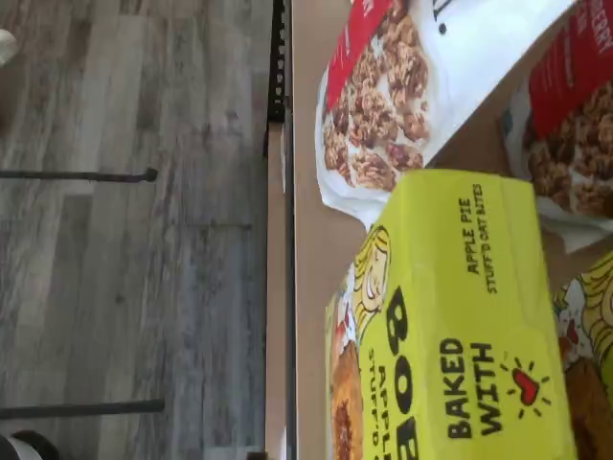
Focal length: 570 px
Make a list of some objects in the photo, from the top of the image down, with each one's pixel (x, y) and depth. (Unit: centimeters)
granola bag: [401, 77], 27.1 cm
granola bag: [557, 127], 34.4 cm
granola bag: [583, 308], 27.8 cm
yellow snack box: [442, 341], 17.7 cm

